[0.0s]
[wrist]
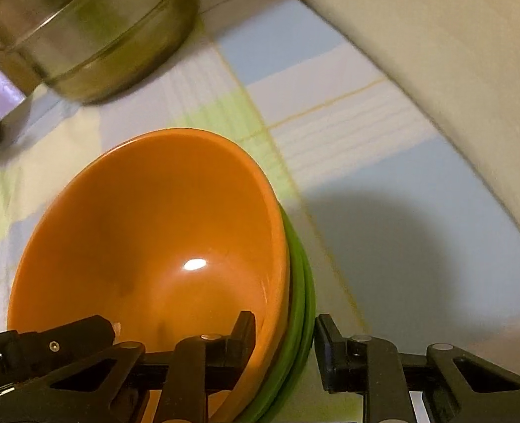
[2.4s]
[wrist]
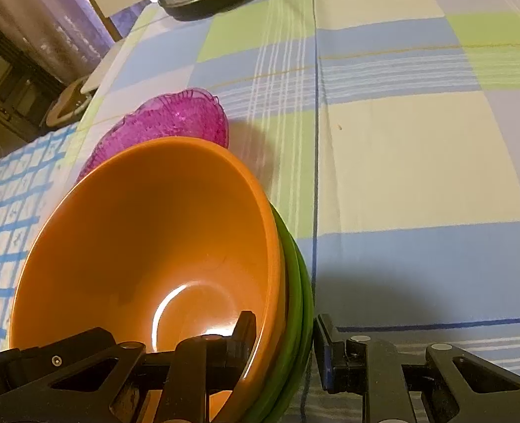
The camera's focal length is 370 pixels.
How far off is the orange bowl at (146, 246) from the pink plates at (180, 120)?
219 mm.

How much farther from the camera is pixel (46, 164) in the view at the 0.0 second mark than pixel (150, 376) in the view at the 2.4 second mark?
355 mm.

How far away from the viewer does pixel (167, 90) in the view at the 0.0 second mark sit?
404 mm.

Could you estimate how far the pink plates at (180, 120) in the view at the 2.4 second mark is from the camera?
371 mm.

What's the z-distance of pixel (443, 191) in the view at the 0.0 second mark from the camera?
231 mm.

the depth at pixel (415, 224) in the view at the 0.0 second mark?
229 mm.

